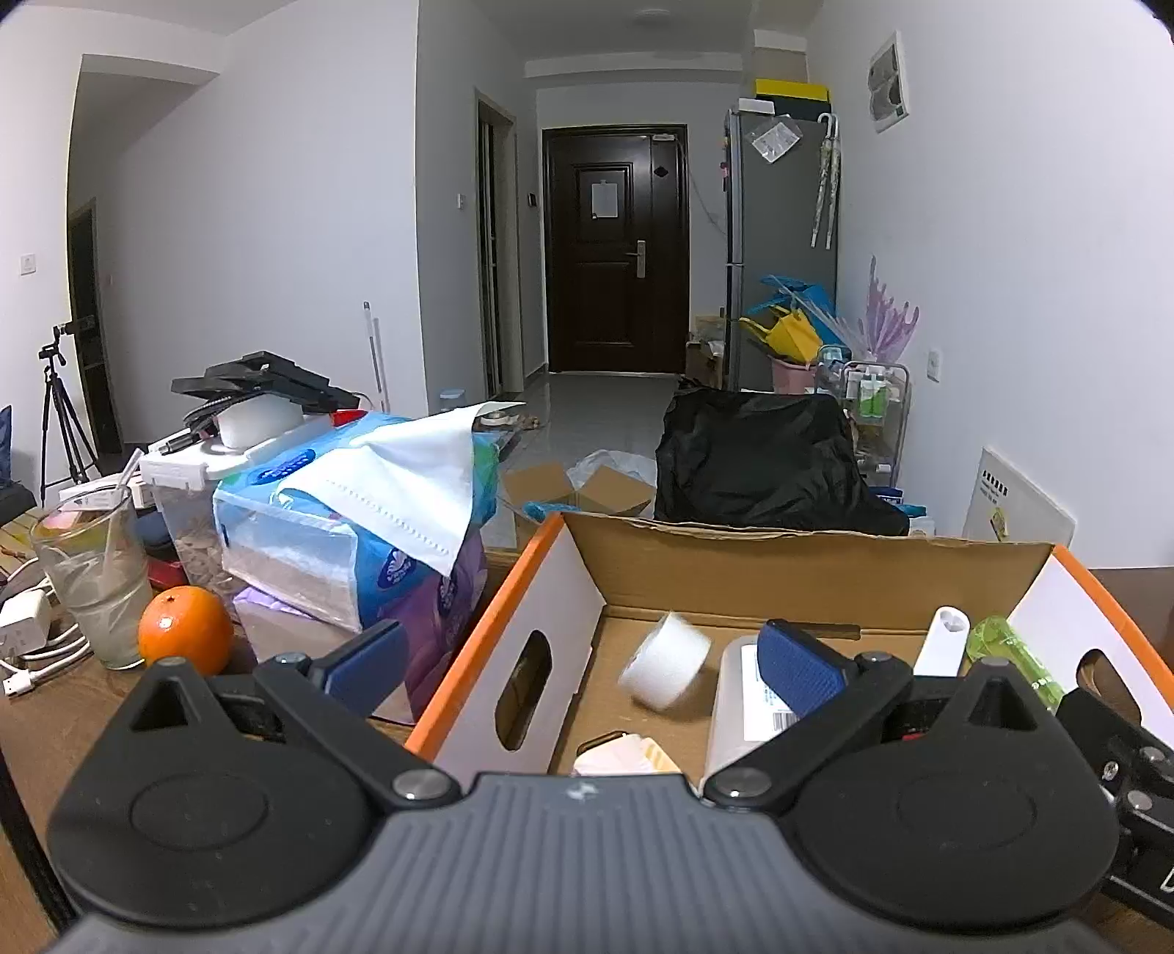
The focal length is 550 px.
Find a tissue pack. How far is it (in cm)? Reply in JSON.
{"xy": [351, 514], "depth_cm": 22.6}
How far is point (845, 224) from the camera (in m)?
2.257
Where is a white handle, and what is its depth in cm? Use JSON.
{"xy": [943, 638], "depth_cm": 26.2}
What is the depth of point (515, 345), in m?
3.822
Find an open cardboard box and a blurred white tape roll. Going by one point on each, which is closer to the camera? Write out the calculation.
Open cardboard box: pixel (733, 565), depth ≈ 31.4 cm
Blurred white tape roll: pixel (664, 660), depth ≈ 25.6 cm
Depths: 25.6 < 31.4
Answer: blurred white tape roll
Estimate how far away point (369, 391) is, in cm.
260.7
